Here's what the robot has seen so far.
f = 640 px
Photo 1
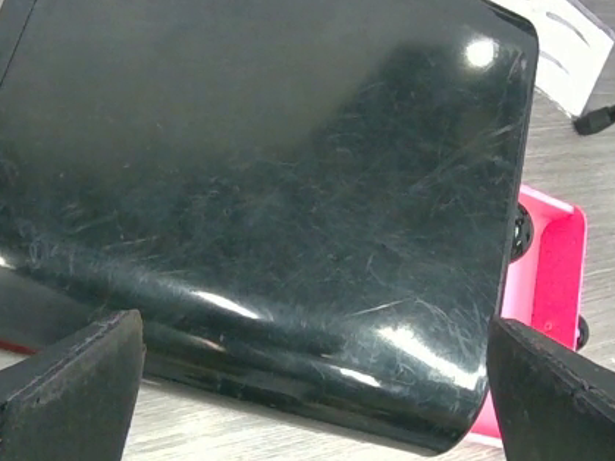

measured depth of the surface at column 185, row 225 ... 19.4 cm
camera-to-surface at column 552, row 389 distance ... 10.4 cm
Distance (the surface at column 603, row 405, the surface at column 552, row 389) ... 1.8 cm
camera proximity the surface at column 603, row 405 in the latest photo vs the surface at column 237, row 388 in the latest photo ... The surface at column 603, row 405 in the latest photo
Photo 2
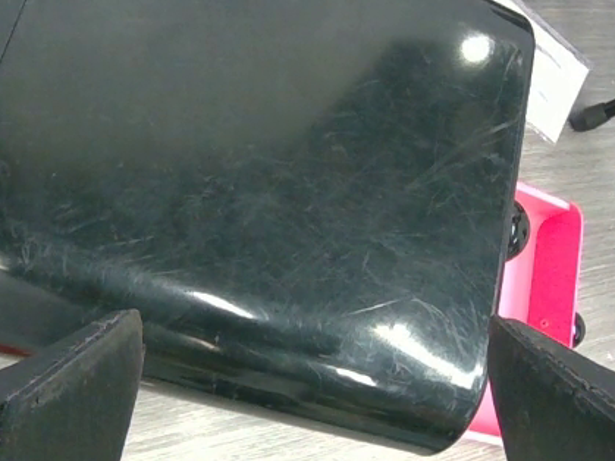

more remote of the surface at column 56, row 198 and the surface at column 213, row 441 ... The surface at column 213, row 441
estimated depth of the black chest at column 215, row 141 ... 20.3 cm
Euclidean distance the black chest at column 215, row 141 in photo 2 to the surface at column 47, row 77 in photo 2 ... 5.2 cm
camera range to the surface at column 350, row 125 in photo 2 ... 22.1 cm
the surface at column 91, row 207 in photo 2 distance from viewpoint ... 18.3 cm
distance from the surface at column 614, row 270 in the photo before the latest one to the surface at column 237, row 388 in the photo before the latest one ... 39.6 cm
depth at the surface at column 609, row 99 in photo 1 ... 52.9 cm
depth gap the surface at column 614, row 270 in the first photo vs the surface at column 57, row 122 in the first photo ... 30.3 cm
